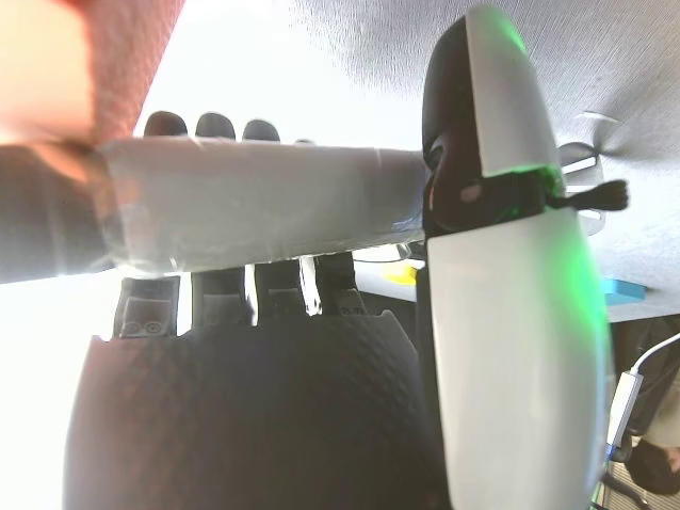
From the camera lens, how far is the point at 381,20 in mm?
135

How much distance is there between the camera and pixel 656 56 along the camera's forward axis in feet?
0.388

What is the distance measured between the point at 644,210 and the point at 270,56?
245 millimetres

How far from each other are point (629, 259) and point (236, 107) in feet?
1.107

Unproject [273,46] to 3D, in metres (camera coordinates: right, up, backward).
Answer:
(-0.030, 0.095, -0.157)

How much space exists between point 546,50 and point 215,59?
14.6 cm

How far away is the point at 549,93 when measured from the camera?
14.6 cm

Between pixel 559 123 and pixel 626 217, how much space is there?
0.116 metres

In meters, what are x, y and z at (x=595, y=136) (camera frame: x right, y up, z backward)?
(0.125, 0.058, -0.162)

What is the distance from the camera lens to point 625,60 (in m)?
0.123

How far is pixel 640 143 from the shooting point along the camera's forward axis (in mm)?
160

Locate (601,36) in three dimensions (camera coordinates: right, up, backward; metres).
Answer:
(0.093, 0.078, -0.117)

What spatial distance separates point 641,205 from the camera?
20.6cm

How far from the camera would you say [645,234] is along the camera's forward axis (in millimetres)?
239

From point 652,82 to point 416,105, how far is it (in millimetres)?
97

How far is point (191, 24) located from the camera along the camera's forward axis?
15.1cm

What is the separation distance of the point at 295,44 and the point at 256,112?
58 mm

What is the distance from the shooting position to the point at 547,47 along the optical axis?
12.6cm
